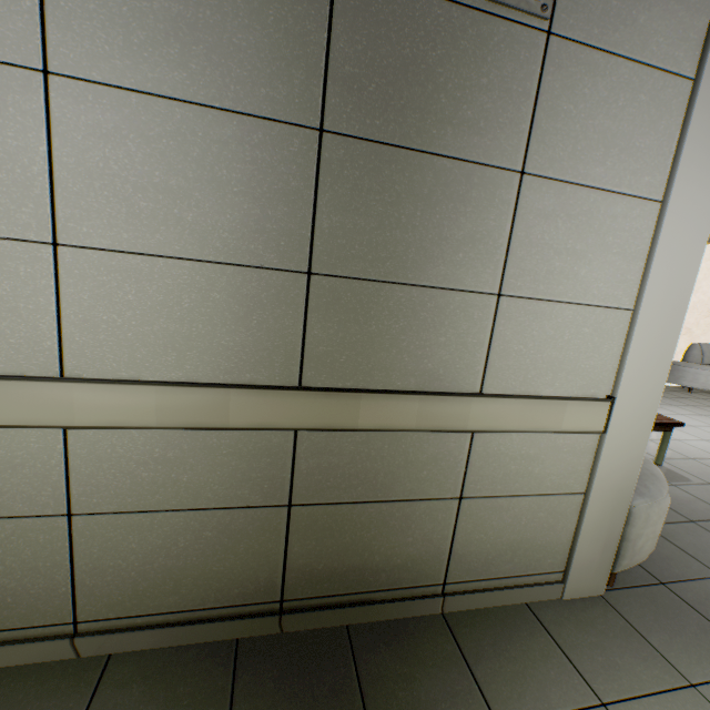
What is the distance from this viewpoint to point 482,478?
1720 mm

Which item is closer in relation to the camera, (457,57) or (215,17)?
(215,17)

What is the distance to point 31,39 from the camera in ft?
3.34

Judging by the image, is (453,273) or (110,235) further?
(453,273)

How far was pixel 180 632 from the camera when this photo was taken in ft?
4.99

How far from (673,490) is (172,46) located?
4.83m

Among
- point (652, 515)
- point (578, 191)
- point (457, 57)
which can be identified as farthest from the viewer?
point (652, 515)

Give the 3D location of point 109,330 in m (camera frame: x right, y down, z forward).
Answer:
(-0.85, -0.09, 1.23)

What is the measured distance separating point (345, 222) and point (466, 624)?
1.99 m

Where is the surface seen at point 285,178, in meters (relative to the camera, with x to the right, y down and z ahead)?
(-0.24, -0.62, 1.24)

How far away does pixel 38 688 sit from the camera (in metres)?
1.33

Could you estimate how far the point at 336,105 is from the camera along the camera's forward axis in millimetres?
1229

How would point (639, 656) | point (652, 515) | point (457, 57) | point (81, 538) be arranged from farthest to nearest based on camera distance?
point (652, 515)
point (639, 656)
point (81, 538)
point (457, 57)

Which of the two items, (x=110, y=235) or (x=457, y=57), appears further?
(x=457, y=57)

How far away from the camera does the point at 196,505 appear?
1433mm

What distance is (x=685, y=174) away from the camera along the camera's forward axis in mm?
1562

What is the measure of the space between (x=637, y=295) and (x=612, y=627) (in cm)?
171

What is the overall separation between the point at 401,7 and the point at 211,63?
0.67 metres

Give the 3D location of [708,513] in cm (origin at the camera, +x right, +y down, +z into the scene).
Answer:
(305, 136, 306)

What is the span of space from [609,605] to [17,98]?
3.37 m

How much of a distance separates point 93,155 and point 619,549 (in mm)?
3019

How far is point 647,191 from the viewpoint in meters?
1.57

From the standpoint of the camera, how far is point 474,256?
4.79 feet
